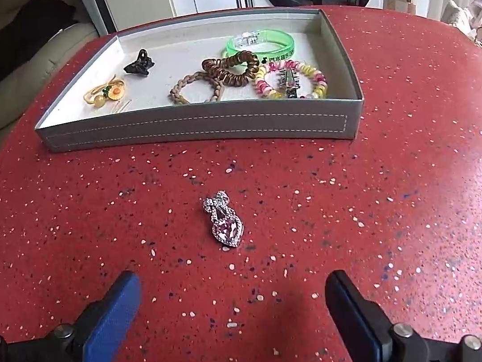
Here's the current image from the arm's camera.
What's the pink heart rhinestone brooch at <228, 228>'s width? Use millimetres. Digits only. 16
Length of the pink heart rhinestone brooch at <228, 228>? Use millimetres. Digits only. 32
